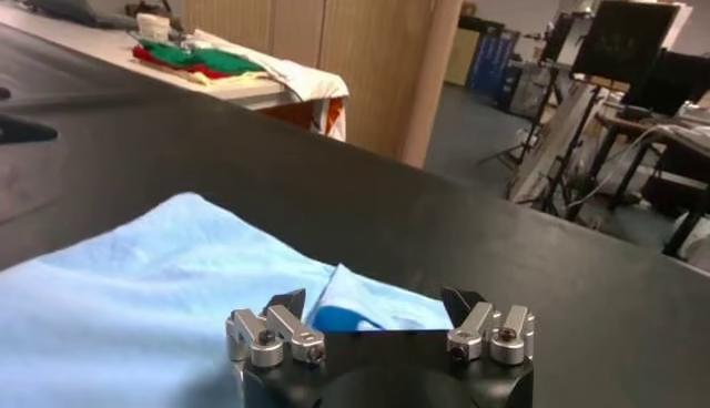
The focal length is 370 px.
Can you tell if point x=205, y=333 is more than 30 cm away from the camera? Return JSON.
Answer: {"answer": false}
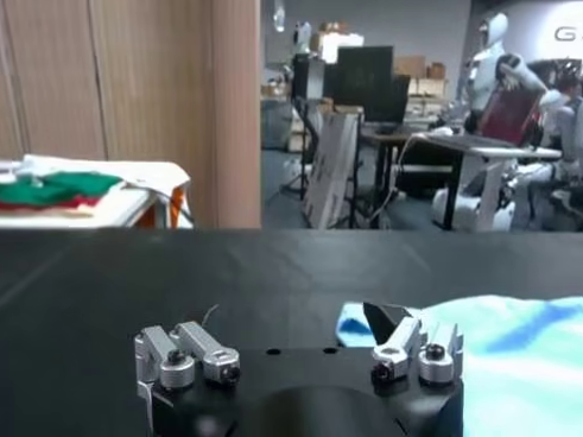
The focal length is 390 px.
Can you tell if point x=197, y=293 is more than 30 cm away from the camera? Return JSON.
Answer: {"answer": true}
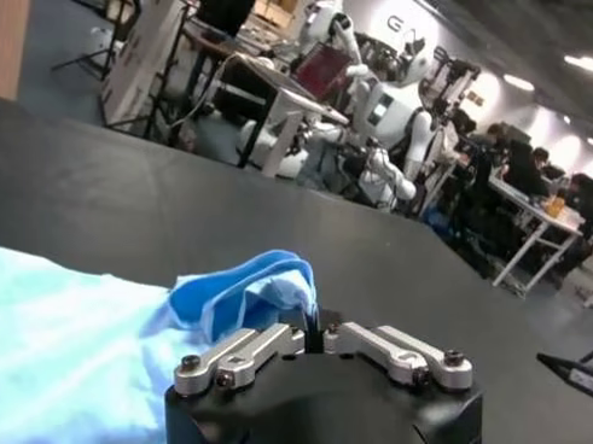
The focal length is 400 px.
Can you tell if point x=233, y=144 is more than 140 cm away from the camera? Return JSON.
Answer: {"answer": true}
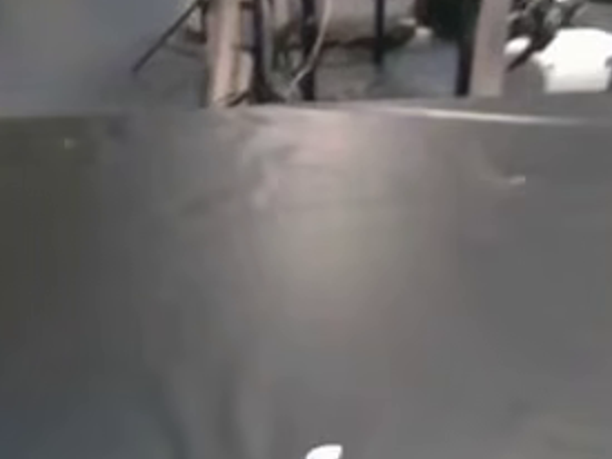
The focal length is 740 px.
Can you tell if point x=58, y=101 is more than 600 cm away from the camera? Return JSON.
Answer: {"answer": false}
